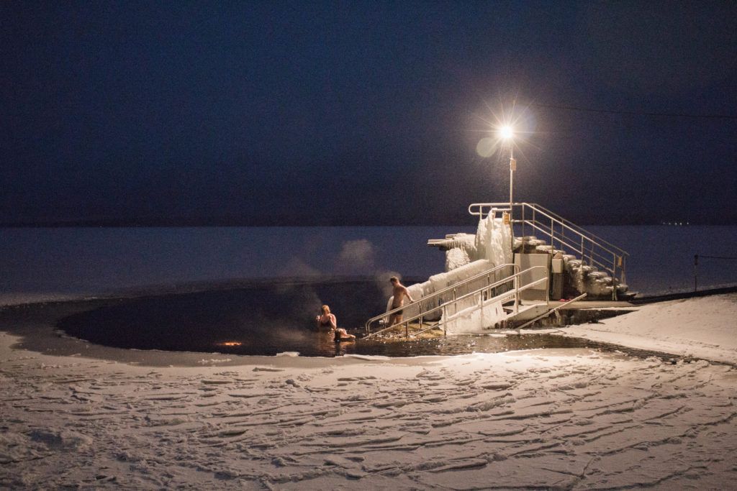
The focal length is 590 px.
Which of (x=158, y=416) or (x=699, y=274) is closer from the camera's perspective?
(x=158, y=416)

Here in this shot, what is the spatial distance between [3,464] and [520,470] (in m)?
5.11

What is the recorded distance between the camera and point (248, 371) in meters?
9.84

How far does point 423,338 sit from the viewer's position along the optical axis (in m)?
14.4

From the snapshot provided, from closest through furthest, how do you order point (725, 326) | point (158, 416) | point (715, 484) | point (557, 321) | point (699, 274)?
point (715, 484) < point (158, 416) < point (725, 326) < point (557, 321) < point (699, 274)

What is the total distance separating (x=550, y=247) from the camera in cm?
1811

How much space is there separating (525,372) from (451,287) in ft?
21.8

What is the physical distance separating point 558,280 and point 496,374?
9.53m

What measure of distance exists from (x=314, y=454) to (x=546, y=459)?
237 cm

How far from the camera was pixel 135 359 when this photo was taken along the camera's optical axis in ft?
36.1

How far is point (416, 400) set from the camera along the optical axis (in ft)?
26.3

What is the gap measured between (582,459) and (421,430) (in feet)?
5.80

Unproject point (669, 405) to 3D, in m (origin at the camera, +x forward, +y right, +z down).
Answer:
(7.62, 3.89, 2.07)

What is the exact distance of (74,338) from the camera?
45.8ft

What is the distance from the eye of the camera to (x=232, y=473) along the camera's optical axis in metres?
5.66

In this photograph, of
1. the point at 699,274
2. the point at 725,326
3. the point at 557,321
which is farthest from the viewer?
the point at 699,274

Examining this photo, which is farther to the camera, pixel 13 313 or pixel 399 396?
pixel 13 313

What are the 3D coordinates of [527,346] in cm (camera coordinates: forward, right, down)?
(1272, 342, 219)

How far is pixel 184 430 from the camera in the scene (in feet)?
22.5

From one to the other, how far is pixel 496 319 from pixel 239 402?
9.18 m

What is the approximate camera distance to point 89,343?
13109 mm

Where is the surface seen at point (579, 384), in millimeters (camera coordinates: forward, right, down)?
(8719, 3107, 2061)

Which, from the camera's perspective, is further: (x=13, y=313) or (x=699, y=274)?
(x=699, y=274)
